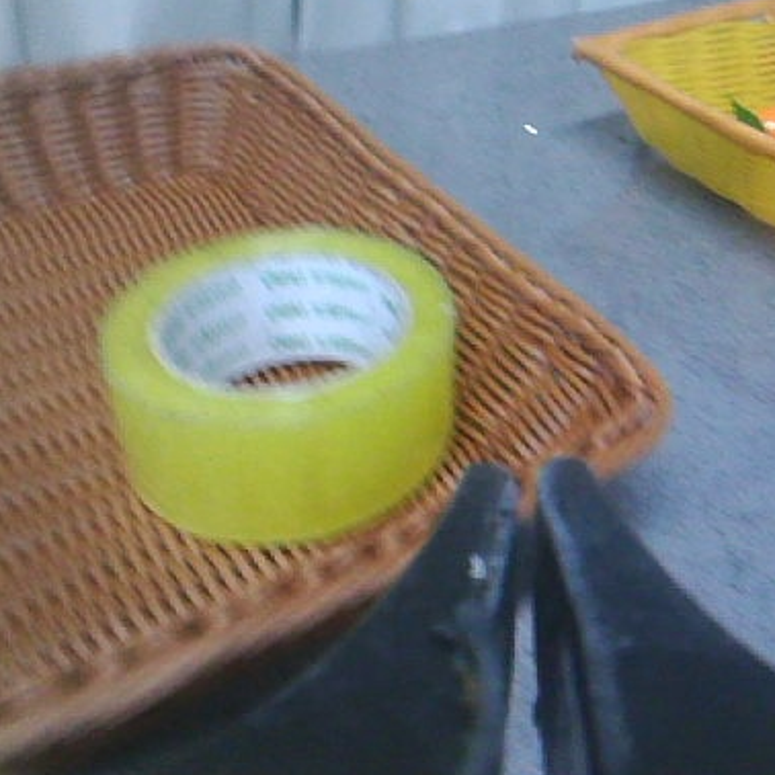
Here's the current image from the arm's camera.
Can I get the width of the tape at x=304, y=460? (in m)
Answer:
0.101 m
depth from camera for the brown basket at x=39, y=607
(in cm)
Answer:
28.7 cm
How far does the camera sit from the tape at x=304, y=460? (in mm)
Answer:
288 mm
